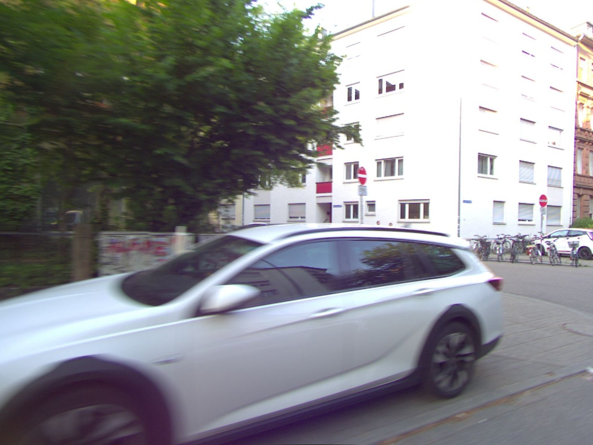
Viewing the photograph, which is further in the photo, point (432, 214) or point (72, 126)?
point (432, 214)

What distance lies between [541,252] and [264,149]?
17163 millimetres

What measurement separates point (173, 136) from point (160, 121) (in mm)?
1171

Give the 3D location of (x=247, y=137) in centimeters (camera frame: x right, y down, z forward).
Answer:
(-95, -159, 714)

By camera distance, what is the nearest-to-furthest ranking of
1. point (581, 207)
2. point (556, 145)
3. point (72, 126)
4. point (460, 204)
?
point (72, 126), point (460, 204), point (556, 145), point (581, 207)

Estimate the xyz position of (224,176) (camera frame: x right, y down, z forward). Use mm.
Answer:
(-1440, -885, 7432)

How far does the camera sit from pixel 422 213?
22.8m

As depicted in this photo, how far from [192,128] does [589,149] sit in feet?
111

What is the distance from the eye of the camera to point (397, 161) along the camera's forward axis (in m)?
24.2

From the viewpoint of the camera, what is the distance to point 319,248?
9.45 feet

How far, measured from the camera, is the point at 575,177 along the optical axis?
27382mm

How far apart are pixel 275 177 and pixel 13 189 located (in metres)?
7.88

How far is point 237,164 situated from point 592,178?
109ft

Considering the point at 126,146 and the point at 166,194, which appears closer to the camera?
the point at 126,146

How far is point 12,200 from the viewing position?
38.0 feet

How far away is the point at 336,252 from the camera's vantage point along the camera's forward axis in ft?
8.88

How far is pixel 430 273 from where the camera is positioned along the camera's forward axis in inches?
126

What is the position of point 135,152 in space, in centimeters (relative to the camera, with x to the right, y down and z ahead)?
(-285, -118, 666)

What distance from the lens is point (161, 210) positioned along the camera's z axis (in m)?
6.82

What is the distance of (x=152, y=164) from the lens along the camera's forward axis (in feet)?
23.5

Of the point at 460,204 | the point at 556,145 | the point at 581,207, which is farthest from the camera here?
the point at 581,207

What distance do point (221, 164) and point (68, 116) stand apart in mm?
2581

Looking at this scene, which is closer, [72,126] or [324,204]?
[72,126]
